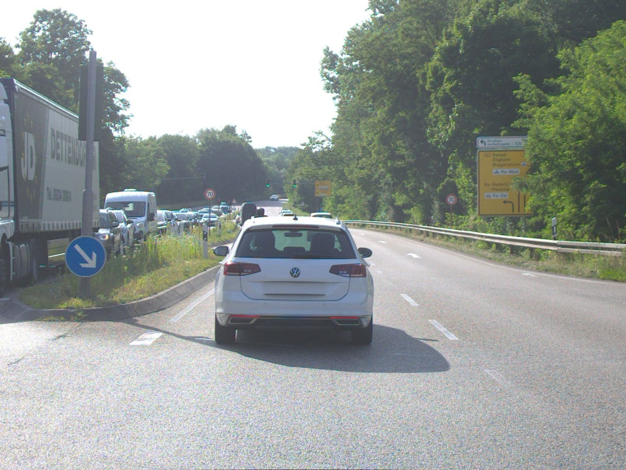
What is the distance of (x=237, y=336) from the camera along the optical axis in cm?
1410

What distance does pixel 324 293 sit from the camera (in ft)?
44.8

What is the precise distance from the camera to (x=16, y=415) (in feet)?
32.3

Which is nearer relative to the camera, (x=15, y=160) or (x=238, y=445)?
(x=238, y=445)

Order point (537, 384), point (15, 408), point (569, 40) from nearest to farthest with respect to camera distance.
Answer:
point (15, 408) < point (537, 384) < point (569, 40)

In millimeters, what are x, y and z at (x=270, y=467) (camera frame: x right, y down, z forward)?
(-255, 1380, 8009)

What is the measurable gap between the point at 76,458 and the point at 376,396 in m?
3.44

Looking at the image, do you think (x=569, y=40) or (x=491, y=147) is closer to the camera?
(x=491, y=147)

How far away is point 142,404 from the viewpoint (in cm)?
1047

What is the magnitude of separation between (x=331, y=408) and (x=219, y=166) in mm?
64985

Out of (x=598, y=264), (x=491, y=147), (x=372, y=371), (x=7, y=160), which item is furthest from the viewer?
(x=491, y=147)

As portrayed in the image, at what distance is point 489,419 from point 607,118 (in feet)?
120

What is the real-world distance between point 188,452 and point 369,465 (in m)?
1.23

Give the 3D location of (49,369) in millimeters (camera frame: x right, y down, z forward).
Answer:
(-2479, 1257, 12594)

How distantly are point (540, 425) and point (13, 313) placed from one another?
11015 millimetres

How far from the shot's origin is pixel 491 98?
71743mm

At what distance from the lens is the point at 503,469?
8.05 m

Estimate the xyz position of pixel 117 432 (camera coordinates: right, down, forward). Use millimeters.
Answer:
(-1339, 1341, 9149)

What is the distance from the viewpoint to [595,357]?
14344 mm

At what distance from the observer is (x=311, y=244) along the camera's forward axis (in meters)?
13.7

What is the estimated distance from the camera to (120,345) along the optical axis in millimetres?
14727

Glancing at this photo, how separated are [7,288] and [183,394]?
13.3 meters
